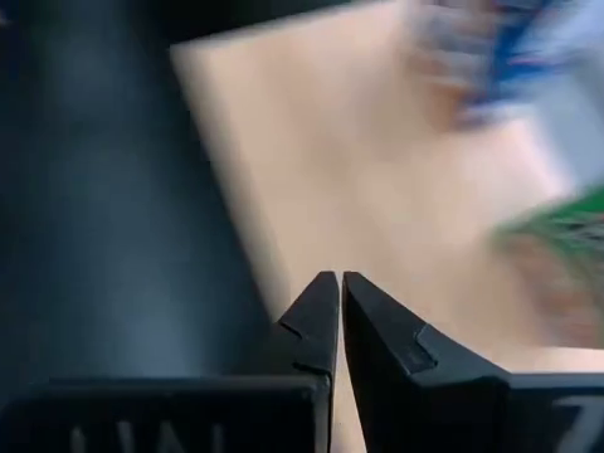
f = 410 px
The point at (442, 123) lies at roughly 26 cm from the camera.
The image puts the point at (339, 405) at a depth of 21 cm.
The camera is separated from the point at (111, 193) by 28 cm.
